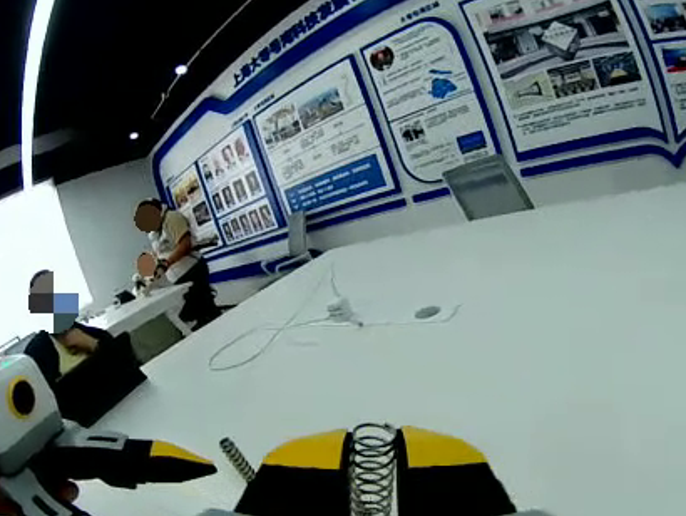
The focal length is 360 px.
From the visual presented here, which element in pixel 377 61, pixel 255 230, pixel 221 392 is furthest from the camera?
pixel 255 230

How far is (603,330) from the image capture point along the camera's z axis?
300mm

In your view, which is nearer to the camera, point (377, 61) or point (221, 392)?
point (221, 392)

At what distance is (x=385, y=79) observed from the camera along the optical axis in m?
2.162

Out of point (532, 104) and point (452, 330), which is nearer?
point (452, 330)

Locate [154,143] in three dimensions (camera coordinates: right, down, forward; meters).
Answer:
(-2.658, -1.588, 4.239)

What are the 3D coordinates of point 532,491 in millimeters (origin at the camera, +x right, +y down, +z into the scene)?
(126, 161, 175)

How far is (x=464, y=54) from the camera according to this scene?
179.6 centimetres

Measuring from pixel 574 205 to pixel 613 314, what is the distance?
619 mm

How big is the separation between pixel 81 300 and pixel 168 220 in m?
2.345

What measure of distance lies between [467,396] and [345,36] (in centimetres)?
255.9

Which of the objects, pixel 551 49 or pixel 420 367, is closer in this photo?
pixel 420 367

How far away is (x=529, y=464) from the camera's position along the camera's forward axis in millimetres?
200

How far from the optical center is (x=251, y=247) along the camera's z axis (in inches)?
145.65

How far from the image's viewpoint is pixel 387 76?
214.2 cm

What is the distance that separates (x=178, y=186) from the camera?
4.196m

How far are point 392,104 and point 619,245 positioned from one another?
2023mm

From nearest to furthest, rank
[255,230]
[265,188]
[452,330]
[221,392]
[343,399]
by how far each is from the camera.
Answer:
[343,399]
[452,330]
[221,392]
[265,188]
[255,230]

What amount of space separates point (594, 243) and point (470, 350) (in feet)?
1.179

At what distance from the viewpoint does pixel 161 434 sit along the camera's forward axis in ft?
1.403

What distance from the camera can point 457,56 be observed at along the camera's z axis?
5.977ft

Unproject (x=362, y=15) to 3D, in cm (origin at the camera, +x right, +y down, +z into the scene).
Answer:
(9.4, -169.5, 204.6)

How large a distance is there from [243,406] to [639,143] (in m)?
2.199
